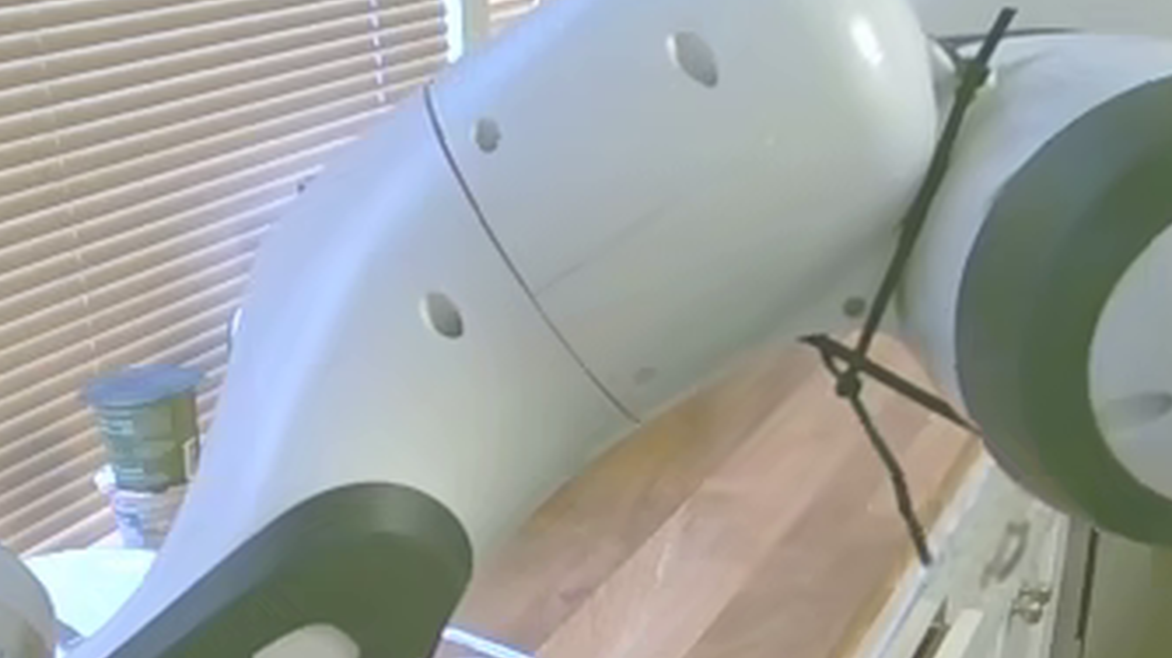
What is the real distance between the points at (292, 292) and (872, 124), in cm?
14.4
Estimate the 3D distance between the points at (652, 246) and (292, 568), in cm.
11.3
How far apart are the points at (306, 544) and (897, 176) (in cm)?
16.4
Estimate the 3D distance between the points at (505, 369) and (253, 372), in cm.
6.4
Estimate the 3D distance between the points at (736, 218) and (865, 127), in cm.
3.5
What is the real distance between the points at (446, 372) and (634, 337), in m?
0.046
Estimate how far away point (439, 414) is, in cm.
33.5
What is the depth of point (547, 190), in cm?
32.2
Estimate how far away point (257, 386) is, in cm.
34.3
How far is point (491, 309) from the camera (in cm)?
32.9
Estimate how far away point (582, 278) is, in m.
0.325
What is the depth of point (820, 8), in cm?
30.9
